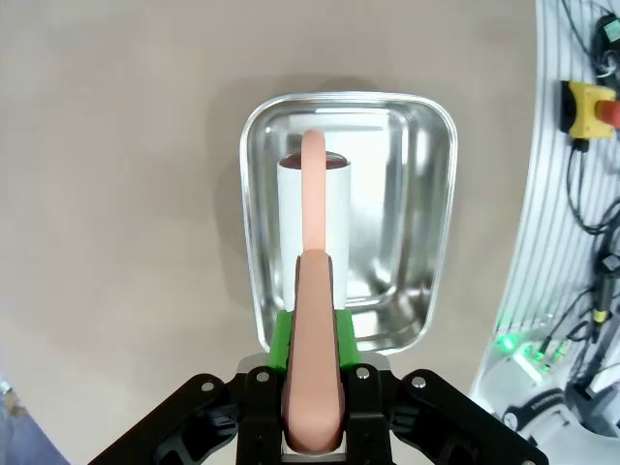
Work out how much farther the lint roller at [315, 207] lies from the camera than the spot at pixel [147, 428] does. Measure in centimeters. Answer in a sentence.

Measured from the camera, the lint roller at [315, 207] sits behind the spot at pixel [147, 428] by 8.5 centimetres.

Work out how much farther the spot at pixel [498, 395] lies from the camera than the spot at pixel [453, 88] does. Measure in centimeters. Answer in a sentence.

Measured from the camera, the spot at pixel [498, 395] sits behind the spot at pixel [453, 88] by 29.2 centimetres.

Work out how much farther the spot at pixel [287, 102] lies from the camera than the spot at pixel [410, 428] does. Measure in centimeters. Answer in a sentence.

Measured from the camera, the spot at pixel [287, 102] sits behind the spot at pixel [410, 428] by 7.8 centimetres.

